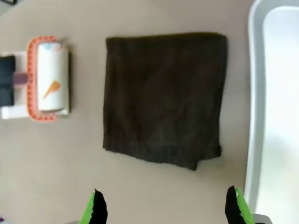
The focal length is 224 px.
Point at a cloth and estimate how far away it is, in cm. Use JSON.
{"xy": [163, 97], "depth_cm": 28.2}
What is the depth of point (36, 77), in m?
0.313
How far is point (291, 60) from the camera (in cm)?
21.6
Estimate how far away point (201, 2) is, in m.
0.252
